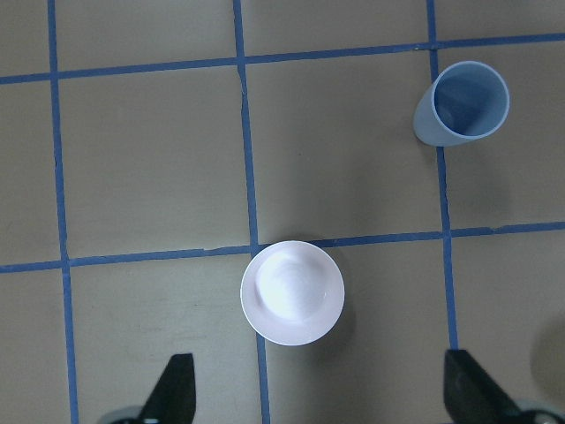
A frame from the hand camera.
What's the distance from my viewpoint to pixel (540, 45)?

514 millimetres

I'd like the distance from the camera to pixel (174, 329).

513 millimetres

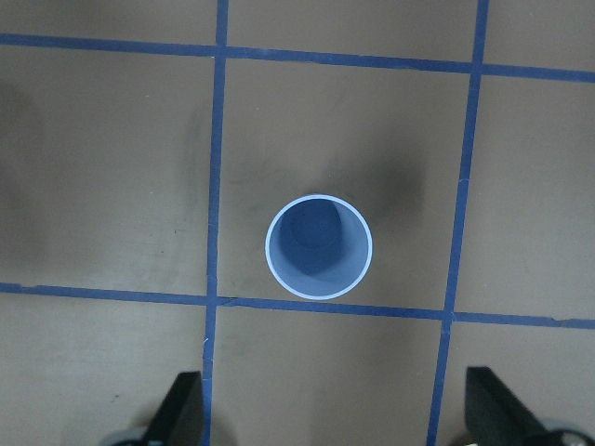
What's the distance from my viewpoint to pixel (337, 316)?

431 millimetres

I'd like the distance from the camera to pixel (582, 185).

410 millimetres

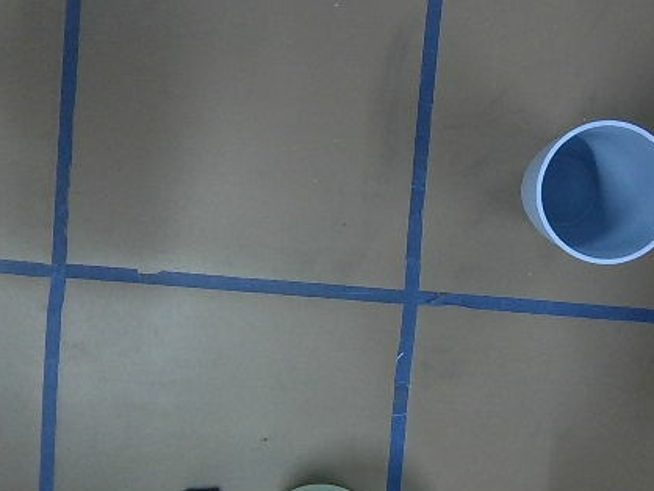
What's the distance from my viewpoint to pixel (402, 97)?

489 millimetres

I'd like the distance from the camera to pixel (409, 408).

509 millimetres

